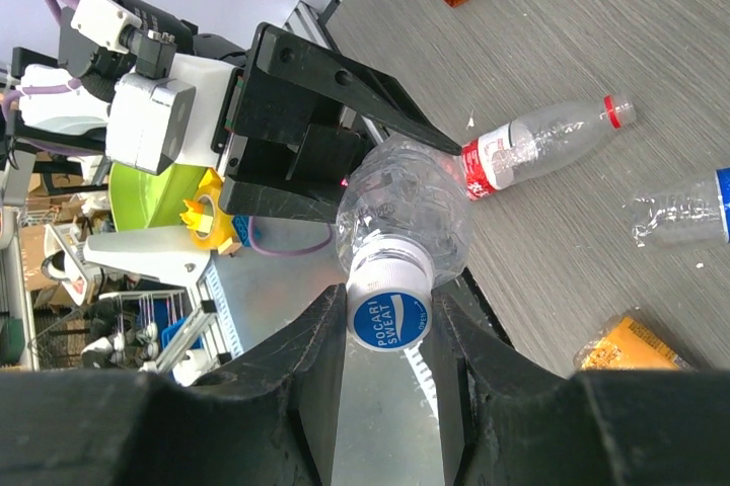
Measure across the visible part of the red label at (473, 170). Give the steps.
True size ≈ 5.6 cm
Endpoints: (465, 146), (483, 197)
Apparent size = √((483 - 465)² + (197 - 146)²) = 54 px
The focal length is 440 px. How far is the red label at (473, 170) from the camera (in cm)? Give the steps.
Distance from the camera = focal length × true size / apparent size = 440 × 5.6 / 54 = 45.6 cm
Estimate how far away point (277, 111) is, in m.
0.25
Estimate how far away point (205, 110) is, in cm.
23.4
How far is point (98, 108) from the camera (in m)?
0.38
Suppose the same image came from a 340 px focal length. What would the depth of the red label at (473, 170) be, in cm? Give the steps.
Distance from the camera = focal length × true size / apparent size = 340 × 5.6 / 54 = 35.3 cm
